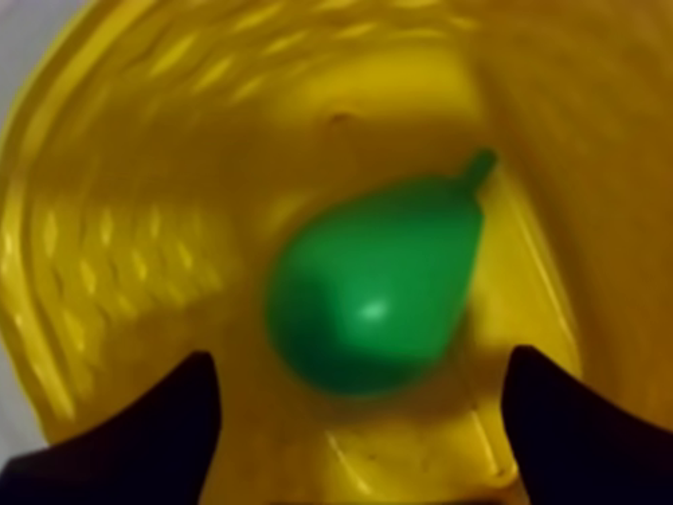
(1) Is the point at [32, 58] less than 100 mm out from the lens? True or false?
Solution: false
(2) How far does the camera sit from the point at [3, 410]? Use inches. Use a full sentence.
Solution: The camera is separated from the point at [3, 410] by 11.4 in.
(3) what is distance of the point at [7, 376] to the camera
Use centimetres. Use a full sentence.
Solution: Seen from the camera, the point at [7, 376] lies at a depth of 28.4 cm.
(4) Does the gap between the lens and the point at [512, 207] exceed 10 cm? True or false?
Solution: true
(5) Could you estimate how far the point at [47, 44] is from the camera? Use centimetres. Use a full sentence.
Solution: In camera coordinates, the point at [47, 44] has a depth of 25.3 cm.
